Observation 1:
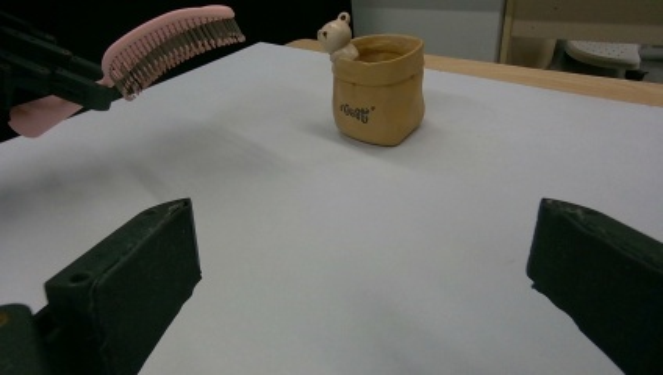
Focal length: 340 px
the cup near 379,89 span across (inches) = 3.0
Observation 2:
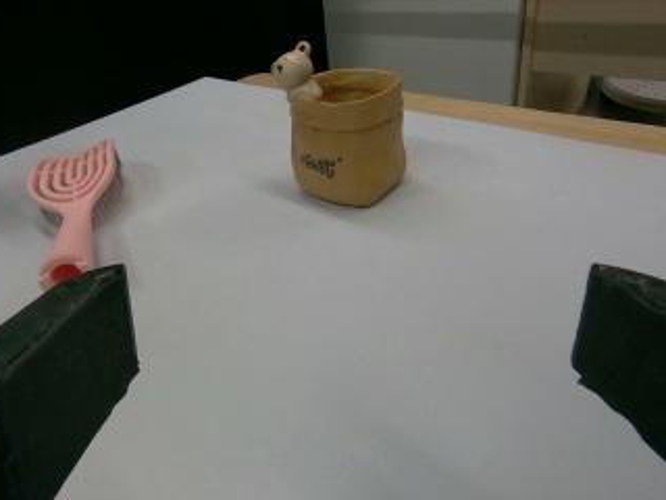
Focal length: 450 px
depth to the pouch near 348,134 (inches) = 11.4
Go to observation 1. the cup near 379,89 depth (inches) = 10.6
